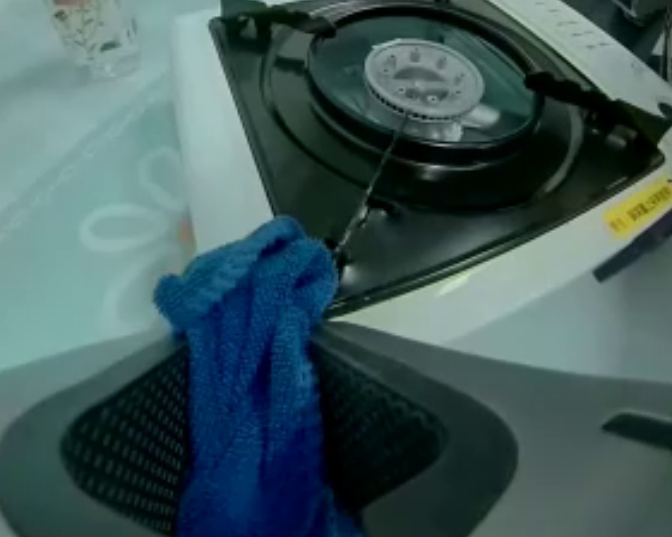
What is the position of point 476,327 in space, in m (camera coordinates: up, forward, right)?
(-0.021, 0.130, 0.048)

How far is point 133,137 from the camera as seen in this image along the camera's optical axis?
0.820 feet

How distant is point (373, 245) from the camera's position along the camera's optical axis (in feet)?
0.454

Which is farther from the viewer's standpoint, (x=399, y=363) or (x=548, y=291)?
(x=548, y=291)

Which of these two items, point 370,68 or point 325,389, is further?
point 370,68

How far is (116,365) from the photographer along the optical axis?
72mm

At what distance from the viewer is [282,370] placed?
0.096m

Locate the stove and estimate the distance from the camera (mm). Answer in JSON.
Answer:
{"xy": [286, 135], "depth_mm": 156}

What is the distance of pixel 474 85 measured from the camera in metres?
0.184

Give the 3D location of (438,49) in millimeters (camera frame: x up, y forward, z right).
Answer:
(127, 196, 69)

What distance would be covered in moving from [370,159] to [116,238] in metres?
0.173

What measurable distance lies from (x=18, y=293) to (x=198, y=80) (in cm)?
18.7

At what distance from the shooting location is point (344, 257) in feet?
0.441

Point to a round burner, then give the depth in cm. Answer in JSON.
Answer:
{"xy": [438, 77], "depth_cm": 19.3}

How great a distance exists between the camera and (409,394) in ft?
0.250

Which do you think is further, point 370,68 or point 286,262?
point 370,68

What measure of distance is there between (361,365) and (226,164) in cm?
10.4

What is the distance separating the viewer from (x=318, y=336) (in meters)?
0.100

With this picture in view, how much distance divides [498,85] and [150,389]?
0.703 ft

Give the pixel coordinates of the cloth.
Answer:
[262,427]
